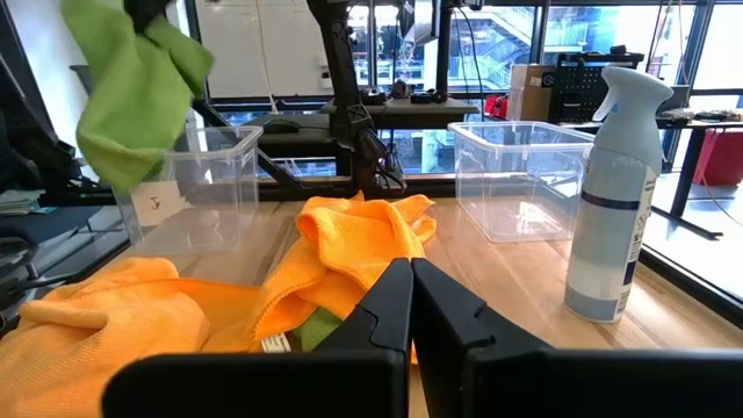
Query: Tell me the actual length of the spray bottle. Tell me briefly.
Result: Roughly 9.4 in at its longest.
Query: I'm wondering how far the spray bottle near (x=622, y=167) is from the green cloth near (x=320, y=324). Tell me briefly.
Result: Somewhere around 11.7 in.
